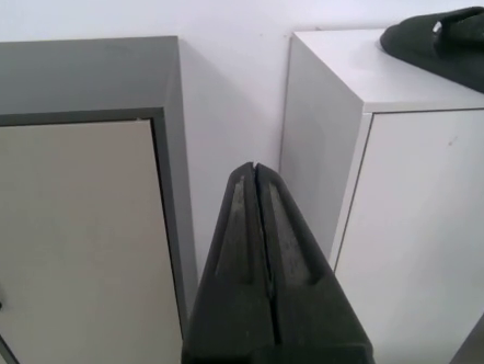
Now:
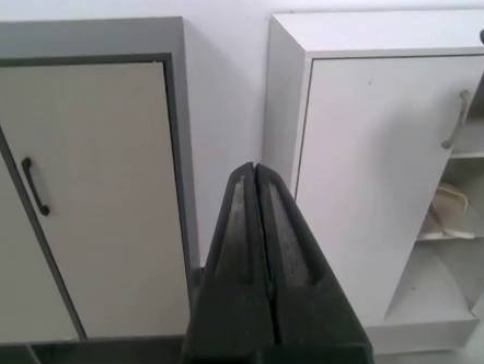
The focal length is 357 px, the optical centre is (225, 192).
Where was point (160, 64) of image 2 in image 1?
[146, 122]
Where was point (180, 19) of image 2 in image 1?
[174, 39]
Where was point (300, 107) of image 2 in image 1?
[349, 176]
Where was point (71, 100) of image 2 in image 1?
[16, 172]
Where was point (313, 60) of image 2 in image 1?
[374, 115]
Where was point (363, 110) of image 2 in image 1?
[436, 176]
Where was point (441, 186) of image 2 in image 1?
out of view
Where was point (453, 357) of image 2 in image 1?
out of view
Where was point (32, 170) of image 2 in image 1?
out of view
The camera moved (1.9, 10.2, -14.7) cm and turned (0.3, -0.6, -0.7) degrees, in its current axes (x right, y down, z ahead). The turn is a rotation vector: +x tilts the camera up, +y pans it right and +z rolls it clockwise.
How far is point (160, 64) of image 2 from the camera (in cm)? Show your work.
In image 1: (146, 122)
Lens distortion: small
Without the rotation = (146, 122) rotated by (-0.3, 0.6, 0.7) degrees = (151, 123)
Disparity in y = 123 − 64 = 59 px
Pixels from centre = 123 − 192 = -69 px
Depth = (focal length × move down − pixels from centre × move ahead) / disparity = (357 × 10.2 − (-69) × (-14.7)) / 59 = (3641.4 − 1014.3) / 59 = 2627.1 / 59 = 44.5 cm
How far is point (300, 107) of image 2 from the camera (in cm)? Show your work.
In image 1: (349, 176)
Lens distortion: small
Without the rotation = (349, 176) rotated by (-0.3, 0.6, 0.7) degrees = (353, 179)
Disparity in y = 179 − 107 = 72 px
Pixels from centre = 179 − 192 = -13 px
Depth = (focal length × move down − pixels from centre × move ahead) / disparity = (357 × 10.2 − (-13) × (-14.7)) / 72 = (3641.4 − 191.1) / 72 = 3450.3 / 72 = 47.9 cm
